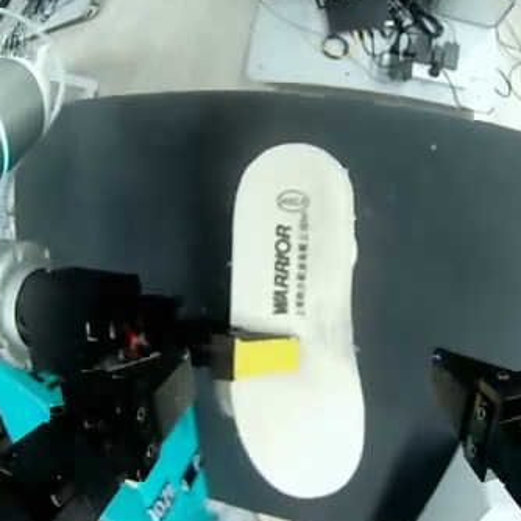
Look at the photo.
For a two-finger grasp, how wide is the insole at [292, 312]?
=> roughly 70 mm
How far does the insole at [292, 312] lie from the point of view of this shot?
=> roughly 184 mm
